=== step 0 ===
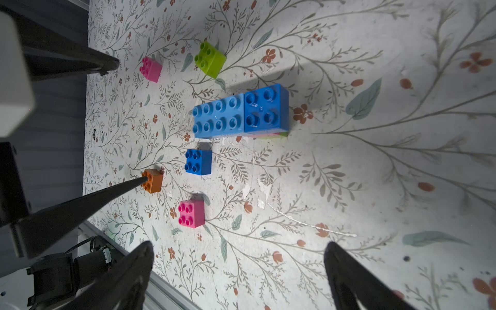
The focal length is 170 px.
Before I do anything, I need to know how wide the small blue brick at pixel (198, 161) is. approximately 3.6 cm
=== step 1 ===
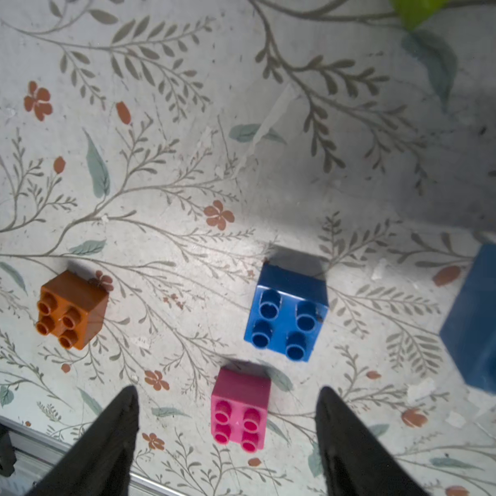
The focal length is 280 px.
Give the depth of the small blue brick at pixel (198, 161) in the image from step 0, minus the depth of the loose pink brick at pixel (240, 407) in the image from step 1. 8.3 cm
